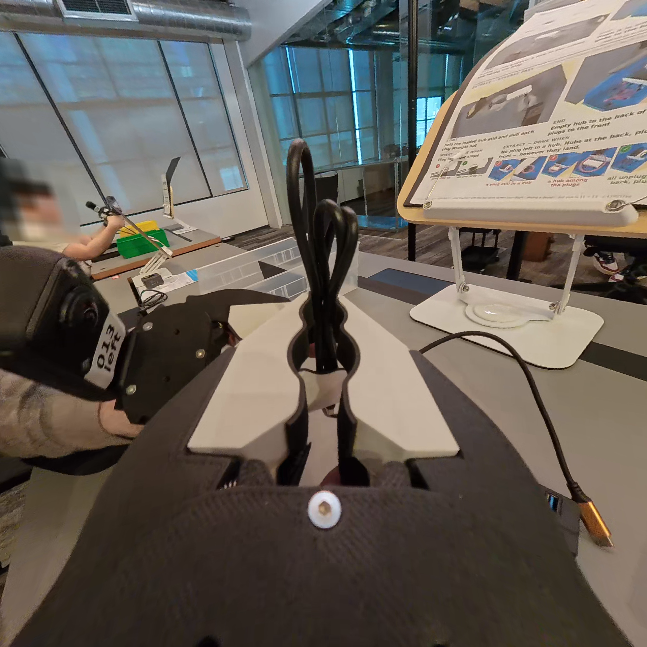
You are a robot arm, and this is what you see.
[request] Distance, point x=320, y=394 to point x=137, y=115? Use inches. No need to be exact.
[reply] 219 in
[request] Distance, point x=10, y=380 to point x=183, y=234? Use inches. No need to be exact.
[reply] 85 in
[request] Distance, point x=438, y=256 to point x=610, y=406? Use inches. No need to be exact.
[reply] 110 in
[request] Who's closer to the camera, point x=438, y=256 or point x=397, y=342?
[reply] point x=397, y=342
